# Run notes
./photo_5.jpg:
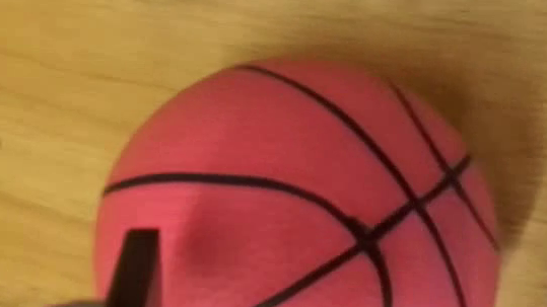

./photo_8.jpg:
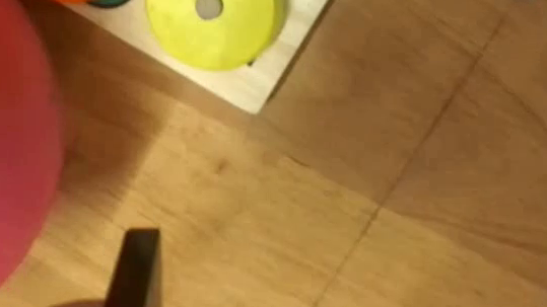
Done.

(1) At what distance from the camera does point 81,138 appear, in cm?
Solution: 24.4
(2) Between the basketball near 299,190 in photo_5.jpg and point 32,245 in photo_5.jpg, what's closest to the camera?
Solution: basketball near 299,190 in photo_5.jpg
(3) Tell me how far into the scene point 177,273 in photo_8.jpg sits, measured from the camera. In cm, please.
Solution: 26.0
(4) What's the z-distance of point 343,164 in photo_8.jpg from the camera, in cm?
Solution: 23.0
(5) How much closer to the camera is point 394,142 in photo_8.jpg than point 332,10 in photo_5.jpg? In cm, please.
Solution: 3.8
